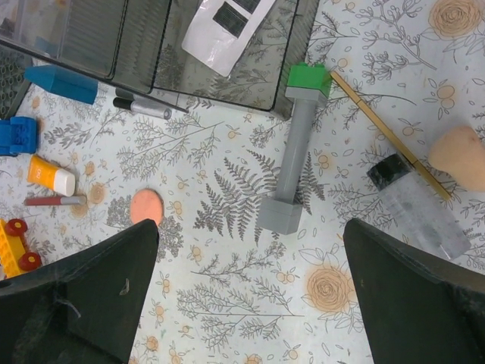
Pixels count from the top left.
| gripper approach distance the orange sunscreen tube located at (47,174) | 23.4cm |
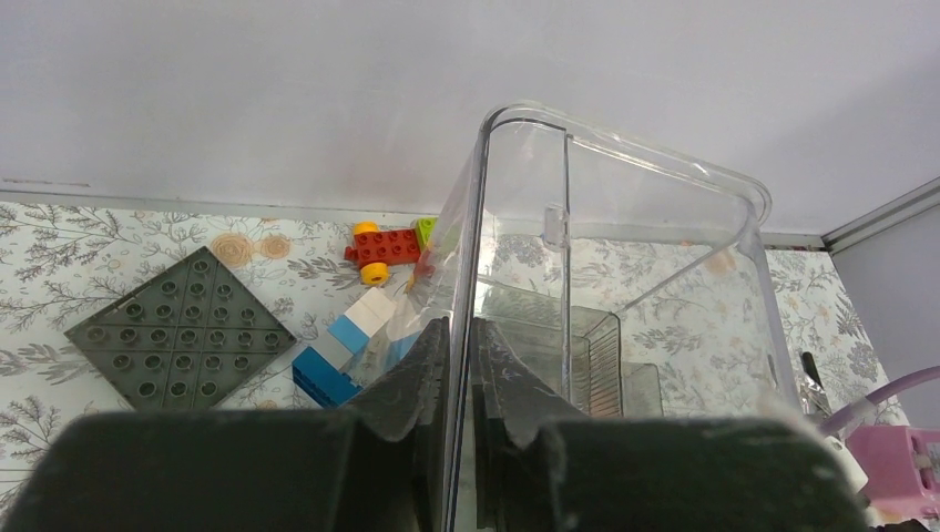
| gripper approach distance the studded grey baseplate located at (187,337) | 14.0cm |
